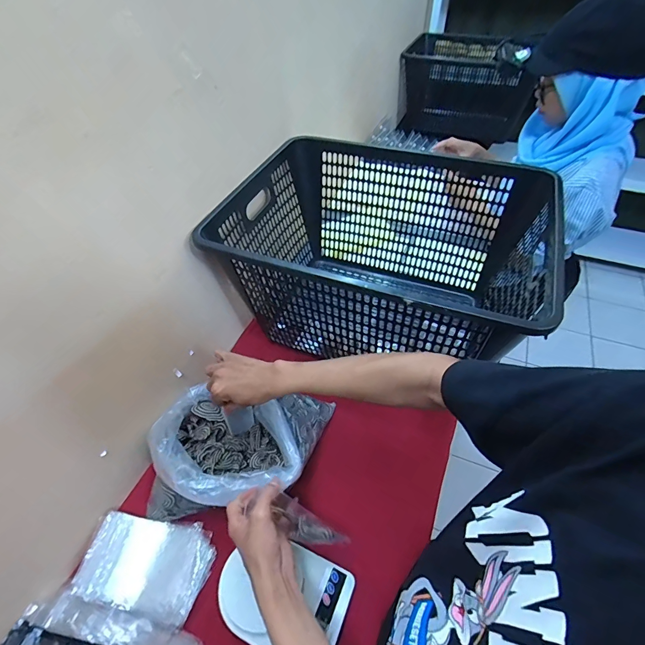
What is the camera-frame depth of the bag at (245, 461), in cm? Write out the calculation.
Opposite edges: (146, 440), (319, 440)
Physical size across the line of sight ~ 29.4 cm
Apparent size = 319 - 146 = 173 px
Focal length ~ 360 px
Depth = focal length * physical size / apparent size = 360 * 29.4 / 173 = 61.2 cm
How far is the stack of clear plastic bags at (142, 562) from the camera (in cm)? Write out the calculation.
Opposite edges: (88, 545), (205, 582)
Physical size across the line of sight ~ 18.5 cm
Apparent size = sqrt((205 - 88)**2 + (582 - 545)**2) = 123 px
Depth = focal length * physical size / apparent size = 360 * 18.5 / 123 = 54.1 cm
